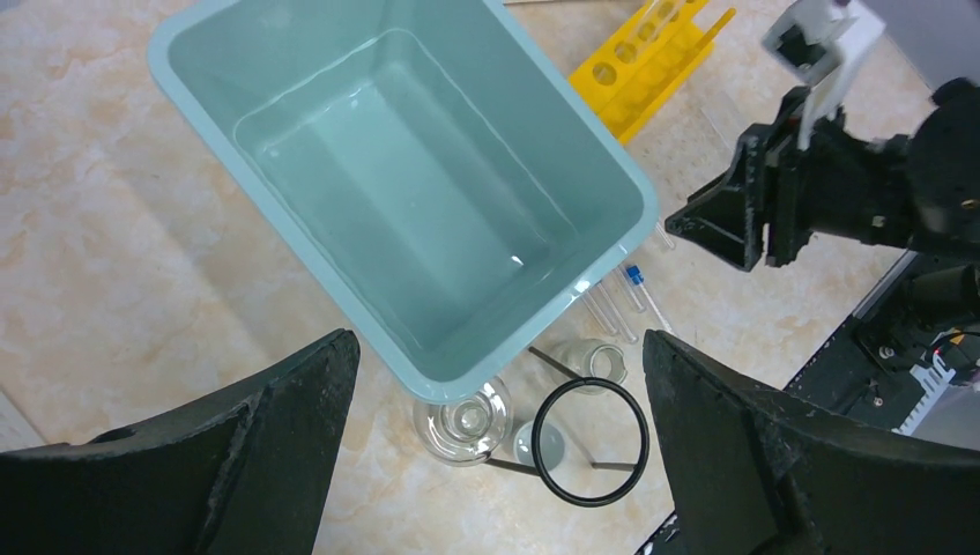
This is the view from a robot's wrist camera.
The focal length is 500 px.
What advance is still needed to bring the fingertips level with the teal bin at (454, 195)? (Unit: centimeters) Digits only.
27.5
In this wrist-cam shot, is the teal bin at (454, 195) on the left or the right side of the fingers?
left
